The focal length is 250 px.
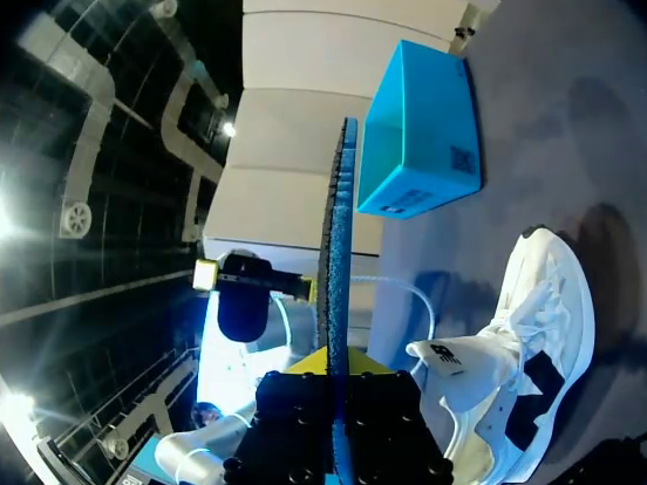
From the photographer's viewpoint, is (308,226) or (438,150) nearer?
(438,150)

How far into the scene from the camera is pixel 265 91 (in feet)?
6.624

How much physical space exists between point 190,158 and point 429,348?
542.2 centimetres

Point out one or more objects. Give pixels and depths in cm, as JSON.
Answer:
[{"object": "black insole", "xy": [340, 239], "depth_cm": 8.7}]

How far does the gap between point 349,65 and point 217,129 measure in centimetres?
429.6

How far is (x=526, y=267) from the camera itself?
0.167 meters

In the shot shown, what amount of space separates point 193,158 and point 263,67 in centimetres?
350.9

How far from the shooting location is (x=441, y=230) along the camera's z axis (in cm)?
45.7

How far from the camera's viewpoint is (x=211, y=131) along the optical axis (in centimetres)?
477.8

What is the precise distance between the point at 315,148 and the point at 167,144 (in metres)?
3.352

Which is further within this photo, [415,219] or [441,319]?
[415,219]

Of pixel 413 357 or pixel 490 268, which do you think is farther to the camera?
pixel 413 357

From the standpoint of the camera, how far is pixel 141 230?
11.443ft

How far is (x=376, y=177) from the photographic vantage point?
691 millimetres

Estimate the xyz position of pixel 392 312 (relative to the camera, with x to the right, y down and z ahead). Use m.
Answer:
(0.203, 0.206, 0.691)

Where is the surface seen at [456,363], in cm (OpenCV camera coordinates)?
(8.6, 7.8, 12.9)

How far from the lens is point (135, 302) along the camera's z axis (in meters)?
3.362

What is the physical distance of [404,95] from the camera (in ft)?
1.072
